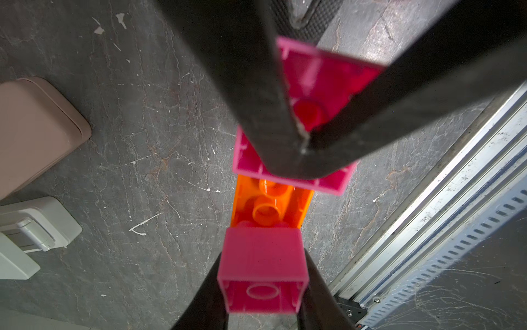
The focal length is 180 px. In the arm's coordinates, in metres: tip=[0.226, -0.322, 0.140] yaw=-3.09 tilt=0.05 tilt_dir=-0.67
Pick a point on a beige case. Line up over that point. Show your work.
Beige case: at (44, 128)
Where the gripper would land: (262, 262)
Gap right in the picture ≈ -0.213 m
Gap up in the picture ≈ 0.037 m
Picture right, in the arm's axes = (cos(yaw), sin(yaw)) = (cos(-3.09), sin(-3.09)) = (-0.999, -0.052)
Picture up, in the arm's axes = (-sin(yaw), cos(yaw)) = (0.052, -0.999)
Move = gap right × picture right + gap up × picture up = -0.213 × (-0.999, -0.052) + 0.037 × (0.052, -0.999) = (0.215, -0.026) m
New position = tip + move = (0.226, -0.322) + (0.215, -0.026) = (0.441, -0.348) m
Length of the move = √(0.215² + (-0.026)²) = 0.217 m
Lined up before the move (within 0.02 m)? 0.217 ≥ 0.02, so no
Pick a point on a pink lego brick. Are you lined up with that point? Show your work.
Pink lego brick: at (262, 272)
Where the gripper would land: (262, 262)
Gap right in the picture ≈ 0.000 m
Gap up in the picture ≈ 0.027 m (measured parallel to the ground, though from here the point appears below the landing spot)
Picture right, in the arm's axes = (cos(yaw), sin(yaw)) = (cos(-3.09), sin(-3.09)) = (-0.999, -0.052)
Picture up, in the arm's axes = (-sin(yaw), cos(yaw)) = (0.052, -0.999)
Move = gap right × picture right + gap up × picture up = 0.000 × (-0.999, -0.052) + 0.027 × (0.052, -0.999) = (0.001, -0.027) m
New position = tip + move = (0.226, -0.322) + (0.001, -0.027) = (0.227, -0.349) m
Length of the move = √(0.001² + (-0.027)²) = 0.027 m
Lined up (within 0.02 m)? 0.027 ≥ 0.02, so no
